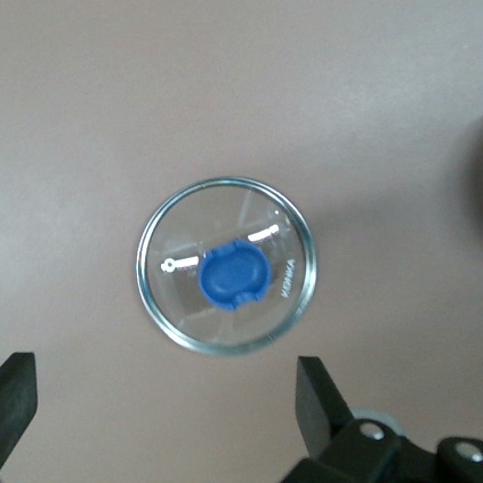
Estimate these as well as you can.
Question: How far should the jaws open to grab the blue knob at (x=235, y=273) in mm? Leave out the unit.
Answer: 62

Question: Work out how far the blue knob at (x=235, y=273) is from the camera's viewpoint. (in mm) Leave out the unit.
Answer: 382

